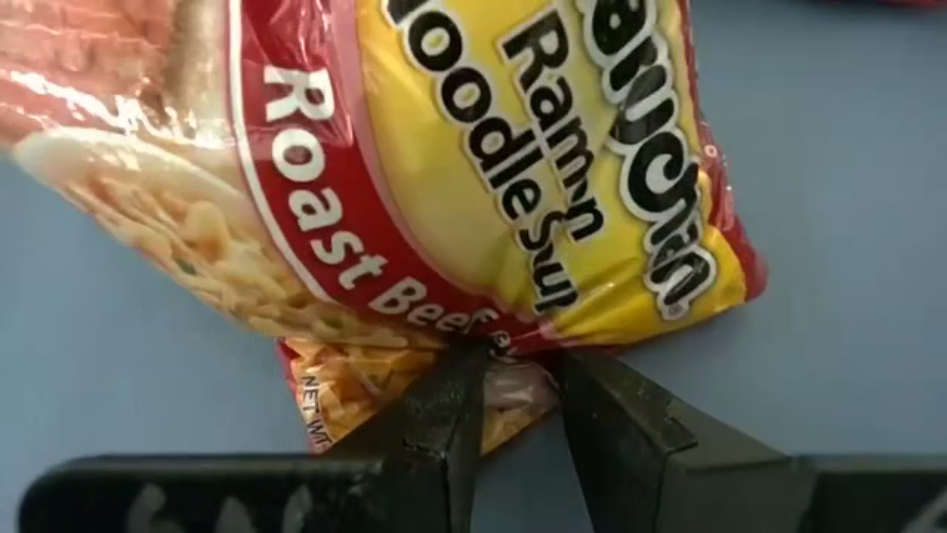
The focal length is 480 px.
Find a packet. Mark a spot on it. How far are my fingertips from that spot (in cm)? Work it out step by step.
Where the fingertips would meet: pixel (522, 354), depth ≈ 11.0 cm
Packet: pixel (409, 172), depth ≈ 6.6 cm
Ahead = object depth − fingertip depth = 6.6 − 11.0 = -4.4 cm
Right of the fingertips ≈ -2.0 cm
Down from the fingertips ≈ -3.3 cm
Total distance = √(ahead² + right² + down²) = √((-4.4)² + (-2.0)² + (-3.3)²) = 5.9 cm
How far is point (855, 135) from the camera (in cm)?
12.3
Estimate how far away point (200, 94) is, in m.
0.061
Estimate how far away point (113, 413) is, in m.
0.097
